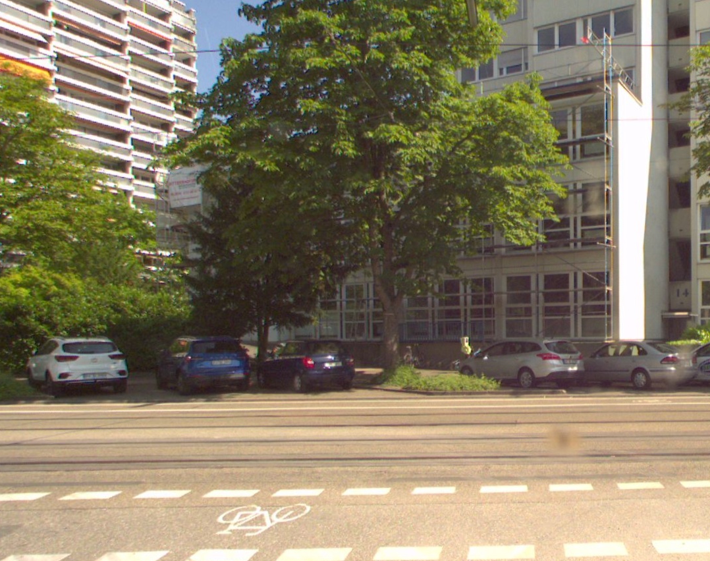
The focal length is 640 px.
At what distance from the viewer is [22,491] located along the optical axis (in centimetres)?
805

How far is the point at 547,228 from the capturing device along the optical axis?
30.7 m

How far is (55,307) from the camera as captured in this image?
29.2m

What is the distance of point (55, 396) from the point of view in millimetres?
20203

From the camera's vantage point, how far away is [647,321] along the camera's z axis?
2715 centimetres

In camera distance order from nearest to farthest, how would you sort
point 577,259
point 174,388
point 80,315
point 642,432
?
1. point 642,432
2. point 174,388
3. point 577,259
4. point 80,315

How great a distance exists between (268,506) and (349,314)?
92.6 ft

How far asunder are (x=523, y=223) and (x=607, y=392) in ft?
21.9

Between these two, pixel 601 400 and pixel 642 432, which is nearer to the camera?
pixel 642 432

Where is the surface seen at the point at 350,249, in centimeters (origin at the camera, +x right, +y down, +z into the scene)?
(9, -107, 2449)

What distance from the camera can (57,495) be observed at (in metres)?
7.60

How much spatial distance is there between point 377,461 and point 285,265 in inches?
586

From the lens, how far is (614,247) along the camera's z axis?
962 inches

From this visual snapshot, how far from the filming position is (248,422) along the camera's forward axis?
41.6 ft

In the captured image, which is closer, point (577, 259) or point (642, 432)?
point (642, 432)

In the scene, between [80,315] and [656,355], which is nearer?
[656,355]

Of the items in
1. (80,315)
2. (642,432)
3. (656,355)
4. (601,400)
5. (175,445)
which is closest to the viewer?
(642,432)

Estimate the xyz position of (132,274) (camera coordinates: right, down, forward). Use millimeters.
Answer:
(-14386, -125, 51800)

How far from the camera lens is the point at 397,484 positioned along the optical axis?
679 cm

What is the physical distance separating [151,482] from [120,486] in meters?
0.29

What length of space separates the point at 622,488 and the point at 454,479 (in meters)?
1.88

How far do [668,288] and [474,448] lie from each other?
26.1m

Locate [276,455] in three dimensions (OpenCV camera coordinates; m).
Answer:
(-0.93, 2.26, 8.82)
